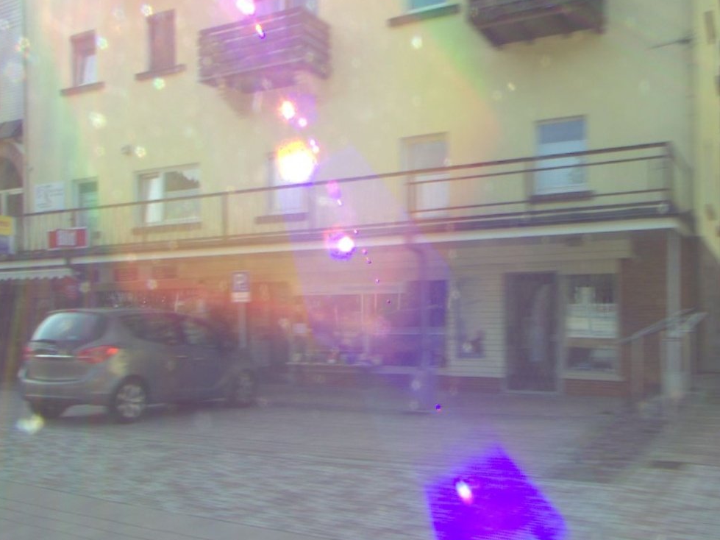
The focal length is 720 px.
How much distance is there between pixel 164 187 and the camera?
1832 centimetres

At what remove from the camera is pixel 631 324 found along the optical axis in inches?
491

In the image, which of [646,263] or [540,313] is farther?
[540,313]

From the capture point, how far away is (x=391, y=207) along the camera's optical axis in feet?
49.2

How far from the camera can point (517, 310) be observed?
538 inches

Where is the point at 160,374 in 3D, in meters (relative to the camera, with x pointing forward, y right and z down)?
(10.53, -2.88, 1.47)

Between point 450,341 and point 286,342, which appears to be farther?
point 286,342

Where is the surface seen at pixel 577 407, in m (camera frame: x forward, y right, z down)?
(11.71, 3.61, 2.18)

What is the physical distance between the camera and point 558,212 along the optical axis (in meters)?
13.3

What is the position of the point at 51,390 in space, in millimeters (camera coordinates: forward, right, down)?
(9798, -4117, 1555)

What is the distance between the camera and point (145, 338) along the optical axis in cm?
1048

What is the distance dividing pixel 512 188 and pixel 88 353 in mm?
8018

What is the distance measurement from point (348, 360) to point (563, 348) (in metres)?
4.56

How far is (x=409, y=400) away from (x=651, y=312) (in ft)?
14.8

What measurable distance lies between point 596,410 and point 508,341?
2.77 m

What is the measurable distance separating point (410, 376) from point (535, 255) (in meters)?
3.62

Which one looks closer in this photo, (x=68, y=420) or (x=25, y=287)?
(x=68, y=420)

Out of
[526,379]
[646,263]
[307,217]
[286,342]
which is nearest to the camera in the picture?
[646,263]

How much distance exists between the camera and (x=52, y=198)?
65.7ft

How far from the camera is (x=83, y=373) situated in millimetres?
9792

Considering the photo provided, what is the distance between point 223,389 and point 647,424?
21.8 ft

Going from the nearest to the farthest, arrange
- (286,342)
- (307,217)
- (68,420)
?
1. (68,420)
2. (307,217)
3. (286,342)

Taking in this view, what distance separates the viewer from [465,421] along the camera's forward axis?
35.0 ft
